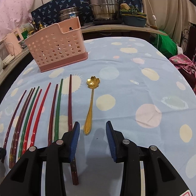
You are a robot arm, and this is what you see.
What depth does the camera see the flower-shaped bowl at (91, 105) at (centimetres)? 16.9
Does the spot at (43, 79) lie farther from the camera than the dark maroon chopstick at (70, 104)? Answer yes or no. yes
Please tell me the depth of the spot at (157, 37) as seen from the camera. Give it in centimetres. 62.7
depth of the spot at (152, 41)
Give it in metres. 0.692
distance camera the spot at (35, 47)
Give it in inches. 8.6
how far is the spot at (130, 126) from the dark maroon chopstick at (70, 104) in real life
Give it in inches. 4.6
